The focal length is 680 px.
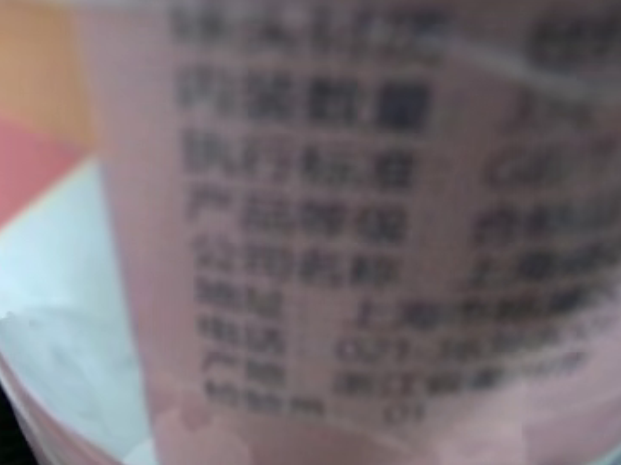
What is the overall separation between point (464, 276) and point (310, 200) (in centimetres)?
1.2

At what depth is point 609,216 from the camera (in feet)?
0.151

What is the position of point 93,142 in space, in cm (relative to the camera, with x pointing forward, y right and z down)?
(4.2, -1.4, -0.6)

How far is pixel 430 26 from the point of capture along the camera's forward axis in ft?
0.125

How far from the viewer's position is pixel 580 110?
0.042 meters

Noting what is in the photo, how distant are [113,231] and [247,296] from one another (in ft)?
0.033

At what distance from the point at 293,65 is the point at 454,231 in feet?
0.049

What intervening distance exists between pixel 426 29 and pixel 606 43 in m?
0.011

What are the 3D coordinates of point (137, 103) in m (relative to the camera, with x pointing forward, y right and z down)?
(0.040, -0.011, -0.008)

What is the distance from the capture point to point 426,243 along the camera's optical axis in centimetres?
4.4

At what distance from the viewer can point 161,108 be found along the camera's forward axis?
0.131 feet

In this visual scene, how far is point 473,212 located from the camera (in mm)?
43

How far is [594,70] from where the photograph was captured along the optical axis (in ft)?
0.134

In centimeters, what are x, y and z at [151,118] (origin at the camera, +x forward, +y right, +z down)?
(4.0, -1.0, -0.7)

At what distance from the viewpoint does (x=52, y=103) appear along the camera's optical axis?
41 millimetres

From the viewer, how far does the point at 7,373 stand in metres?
0.057
